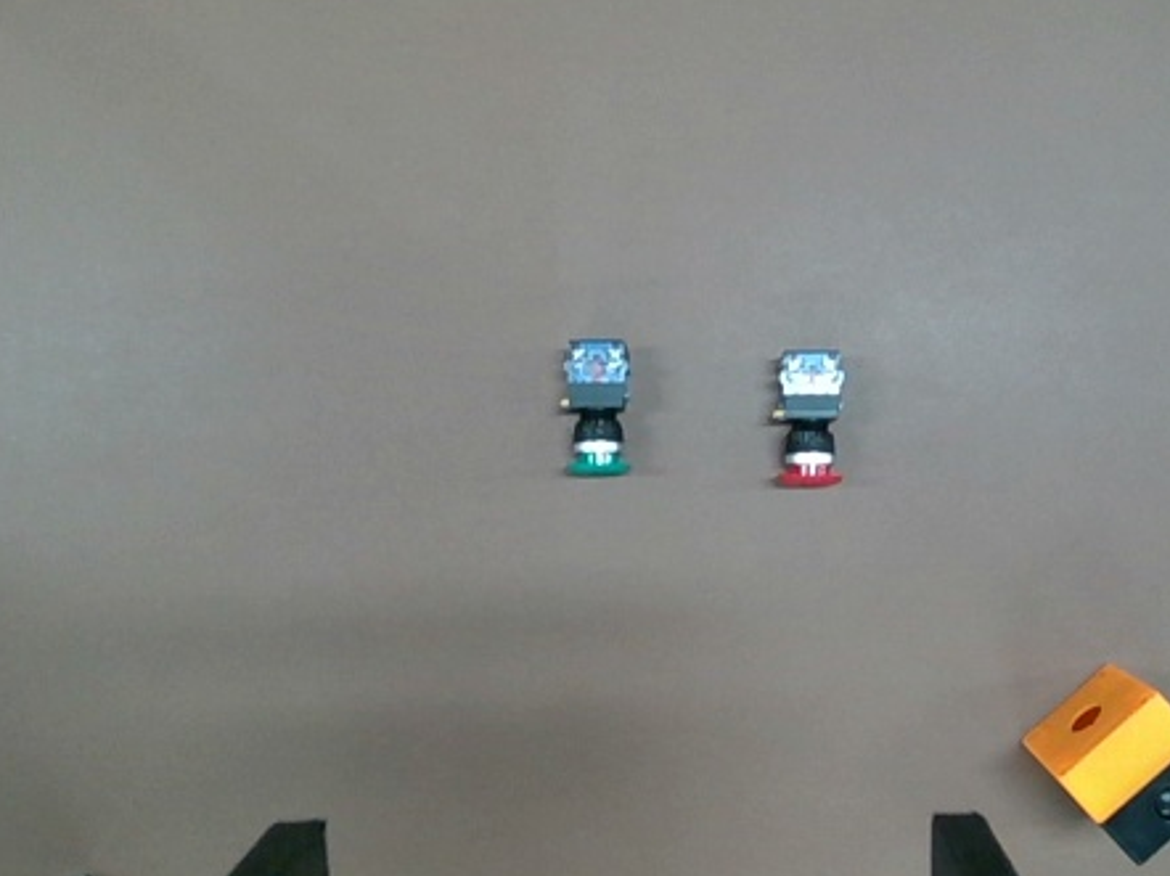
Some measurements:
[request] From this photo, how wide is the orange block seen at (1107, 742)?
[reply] 0.072 metres.
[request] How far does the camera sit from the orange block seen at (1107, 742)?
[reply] 0.547 metres.
